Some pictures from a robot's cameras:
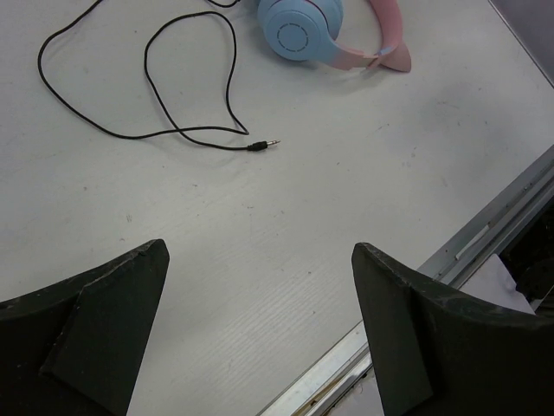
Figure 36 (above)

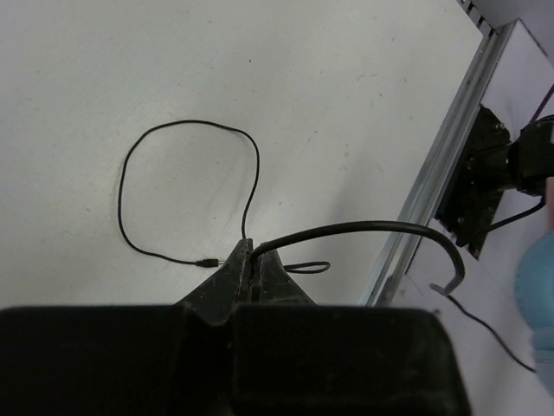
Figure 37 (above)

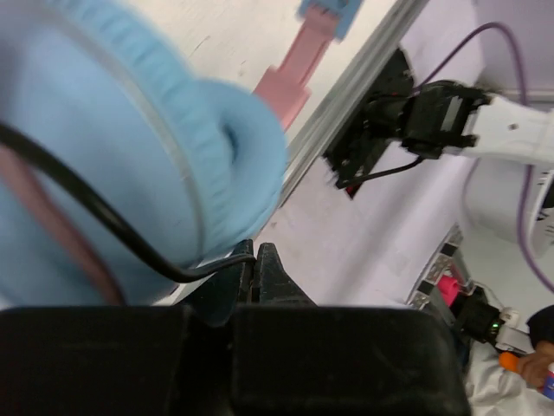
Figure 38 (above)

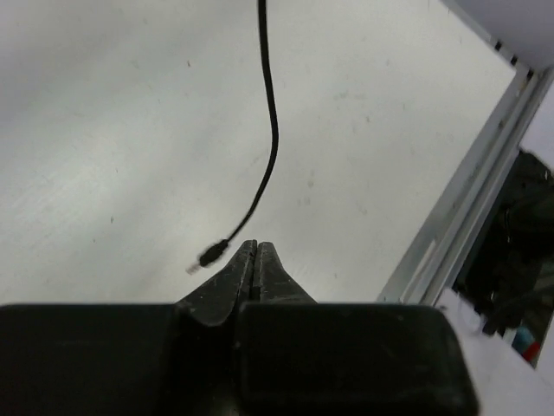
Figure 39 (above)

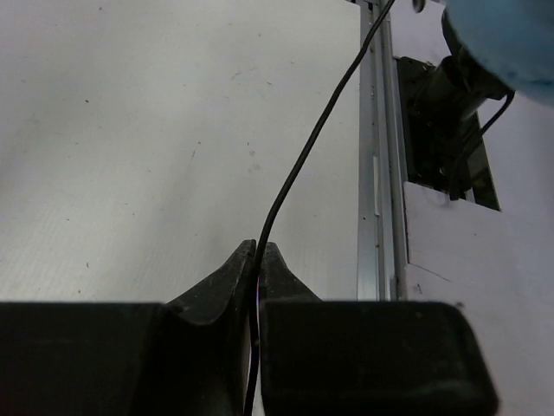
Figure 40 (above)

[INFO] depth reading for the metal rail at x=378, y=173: 34 cm
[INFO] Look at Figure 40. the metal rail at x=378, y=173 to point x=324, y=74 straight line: 14 cm
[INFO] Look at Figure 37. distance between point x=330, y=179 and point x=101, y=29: 27 cm
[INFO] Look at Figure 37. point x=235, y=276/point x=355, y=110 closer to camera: point x=235, y=276
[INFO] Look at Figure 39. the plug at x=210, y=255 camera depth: 26 cm
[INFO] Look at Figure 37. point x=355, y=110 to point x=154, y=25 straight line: 24 cm
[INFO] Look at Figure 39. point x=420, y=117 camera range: 36 cm
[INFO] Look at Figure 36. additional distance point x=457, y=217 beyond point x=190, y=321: 12 cm
